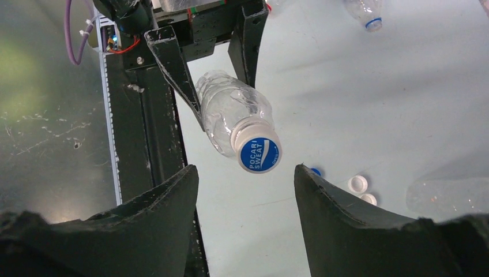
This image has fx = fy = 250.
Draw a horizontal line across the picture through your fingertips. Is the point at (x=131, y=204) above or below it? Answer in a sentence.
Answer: The point at (x=131, y=204) appears below the fingertips in the picture.
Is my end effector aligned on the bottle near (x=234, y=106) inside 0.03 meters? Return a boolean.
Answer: true
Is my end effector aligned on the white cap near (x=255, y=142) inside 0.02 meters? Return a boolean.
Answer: true
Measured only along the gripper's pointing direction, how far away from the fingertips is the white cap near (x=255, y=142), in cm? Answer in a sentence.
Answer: In the pointing direction, the distance still to close between the jaws and the white cap near (x=255, y=142) is 1.5 centimeters.
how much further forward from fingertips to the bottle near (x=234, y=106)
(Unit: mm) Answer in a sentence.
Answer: Looking down the gripper's axis, the fingertips are behind the bottle near (x=234, y=106) by 66 millimeters.
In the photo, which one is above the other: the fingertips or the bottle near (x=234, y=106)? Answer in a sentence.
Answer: In the photo, the bottle near (x=234, y=106) is above the fingertips.
